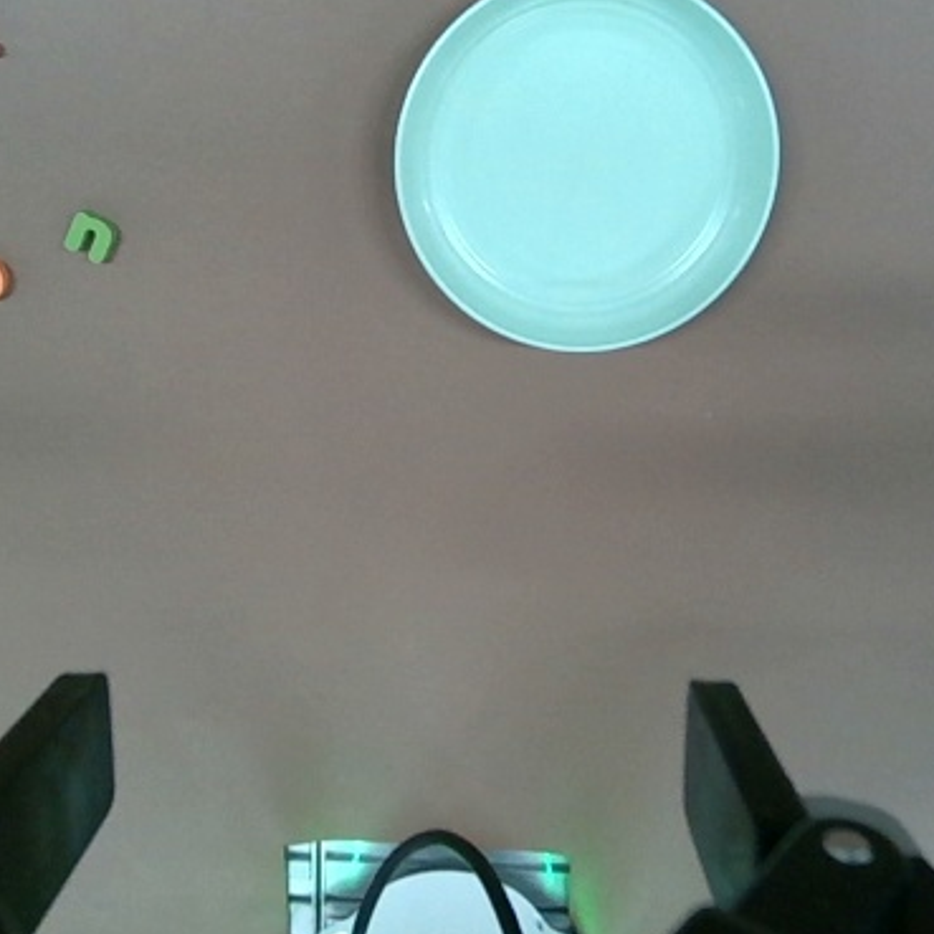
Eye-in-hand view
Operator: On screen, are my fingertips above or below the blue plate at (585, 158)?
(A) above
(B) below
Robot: B
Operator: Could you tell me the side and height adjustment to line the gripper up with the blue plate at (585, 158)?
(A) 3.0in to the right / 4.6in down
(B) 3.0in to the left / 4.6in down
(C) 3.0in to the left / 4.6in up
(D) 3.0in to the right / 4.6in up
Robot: D
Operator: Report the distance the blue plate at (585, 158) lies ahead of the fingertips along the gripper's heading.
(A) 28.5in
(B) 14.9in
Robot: B
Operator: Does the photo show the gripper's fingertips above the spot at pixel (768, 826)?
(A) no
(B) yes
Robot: B
